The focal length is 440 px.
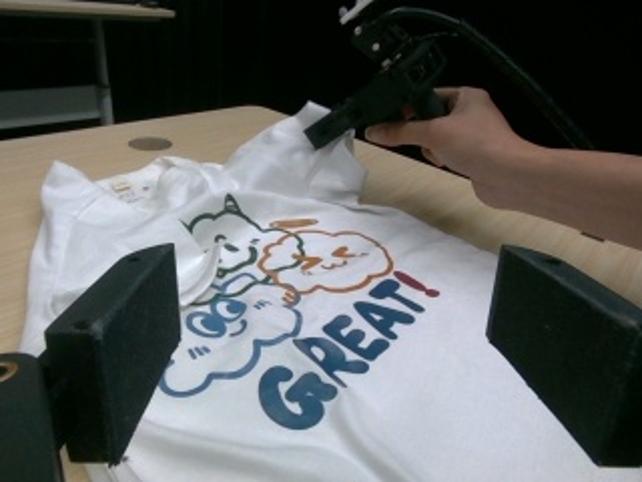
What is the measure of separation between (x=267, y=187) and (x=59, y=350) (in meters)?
0.332

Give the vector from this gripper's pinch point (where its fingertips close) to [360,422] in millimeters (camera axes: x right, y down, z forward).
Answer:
(15, 81, 97)

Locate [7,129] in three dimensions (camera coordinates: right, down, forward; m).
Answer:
(-1.352, -0.480, 1.774)

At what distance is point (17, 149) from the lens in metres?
0.432

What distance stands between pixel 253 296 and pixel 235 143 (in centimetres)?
30.5

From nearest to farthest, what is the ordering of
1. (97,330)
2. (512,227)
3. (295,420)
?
(97,330) < (295,420) < (512,227)

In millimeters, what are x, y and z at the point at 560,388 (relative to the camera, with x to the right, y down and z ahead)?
(44, 27, 83)

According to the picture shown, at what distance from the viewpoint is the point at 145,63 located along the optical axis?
2.060 metres

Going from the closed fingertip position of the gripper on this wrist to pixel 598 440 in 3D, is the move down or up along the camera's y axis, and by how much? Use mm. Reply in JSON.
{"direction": "down", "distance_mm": 27}

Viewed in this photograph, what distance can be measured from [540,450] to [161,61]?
2.313 meters

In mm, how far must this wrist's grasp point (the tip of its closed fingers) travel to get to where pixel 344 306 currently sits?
175

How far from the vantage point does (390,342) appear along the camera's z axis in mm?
262

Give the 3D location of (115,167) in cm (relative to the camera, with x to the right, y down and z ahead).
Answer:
(-20.9, -7.4, 42.7)

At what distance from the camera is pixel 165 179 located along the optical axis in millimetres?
366

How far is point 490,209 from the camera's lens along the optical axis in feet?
1.506

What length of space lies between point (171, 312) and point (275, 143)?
1.046ft

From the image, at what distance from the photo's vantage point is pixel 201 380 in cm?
21.6

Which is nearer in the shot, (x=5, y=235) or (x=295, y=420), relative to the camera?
(x=295, y=420)

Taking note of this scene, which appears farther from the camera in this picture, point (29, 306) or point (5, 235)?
point (5, 235)

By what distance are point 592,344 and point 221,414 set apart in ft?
0.553

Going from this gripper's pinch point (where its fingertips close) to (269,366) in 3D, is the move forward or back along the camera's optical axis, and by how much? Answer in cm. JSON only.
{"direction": "forward", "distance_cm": 11.8}

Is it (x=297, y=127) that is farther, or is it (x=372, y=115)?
(x=297, y=127)

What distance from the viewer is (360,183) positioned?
42.7cm

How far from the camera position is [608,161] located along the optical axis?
0.996ft

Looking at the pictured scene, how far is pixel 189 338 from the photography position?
24.0cm

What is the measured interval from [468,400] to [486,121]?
0.704ft

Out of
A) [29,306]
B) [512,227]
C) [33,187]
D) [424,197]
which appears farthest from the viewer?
[424,197]
